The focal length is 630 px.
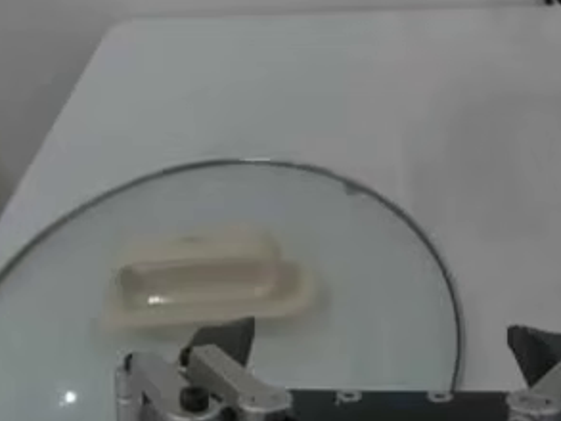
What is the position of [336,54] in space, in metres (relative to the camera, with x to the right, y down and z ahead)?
(0.052, -0.144, 0.576)

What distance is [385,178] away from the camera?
452 millimetres

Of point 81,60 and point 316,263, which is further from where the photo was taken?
point 81,60

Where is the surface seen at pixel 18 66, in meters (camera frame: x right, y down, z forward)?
(-0.275, -0.154, 0.692)

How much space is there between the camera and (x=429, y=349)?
0.343m

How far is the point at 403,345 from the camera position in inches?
13.65

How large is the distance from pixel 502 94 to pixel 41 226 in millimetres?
371

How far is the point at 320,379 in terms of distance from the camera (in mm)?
339

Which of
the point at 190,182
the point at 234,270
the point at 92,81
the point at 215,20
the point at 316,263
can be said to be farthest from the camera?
the point at 215,20

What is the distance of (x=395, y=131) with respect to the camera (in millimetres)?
491

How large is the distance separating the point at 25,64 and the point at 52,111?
0.200 ft

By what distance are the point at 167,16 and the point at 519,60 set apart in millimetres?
352

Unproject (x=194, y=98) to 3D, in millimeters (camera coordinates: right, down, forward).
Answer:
(-71, -95, 541)

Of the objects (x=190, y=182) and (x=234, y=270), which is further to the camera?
(x=190, y=182)

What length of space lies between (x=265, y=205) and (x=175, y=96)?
0.167m

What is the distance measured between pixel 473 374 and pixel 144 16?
488 millimetres

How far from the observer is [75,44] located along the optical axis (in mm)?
672

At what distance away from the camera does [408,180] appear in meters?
0.448

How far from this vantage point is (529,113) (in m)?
0.492

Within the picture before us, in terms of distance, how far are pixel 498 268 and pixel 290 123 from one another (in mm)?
207

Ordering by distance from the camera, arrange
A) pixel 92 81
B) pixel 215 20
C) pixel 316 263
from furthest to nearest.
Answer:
pixel 215 20, pixel 92 81, pixel 316 263

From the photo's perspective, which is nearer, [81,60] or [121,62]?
[121,62]

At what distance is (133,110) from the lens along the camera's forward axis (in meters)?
0.537
